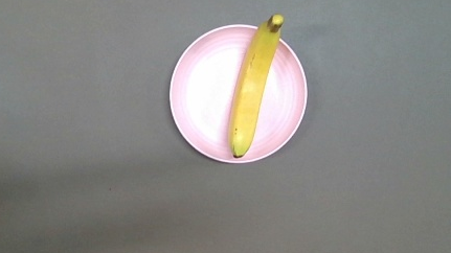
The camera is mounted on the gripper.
Is the banana more than 6 cm in width? Return a boolean.
false
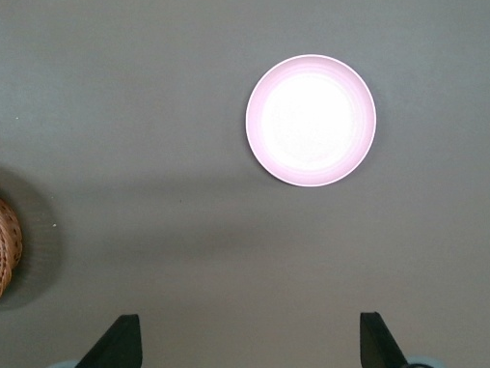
Is the pink plate more than 30 cm in width? Return a boolean.
false
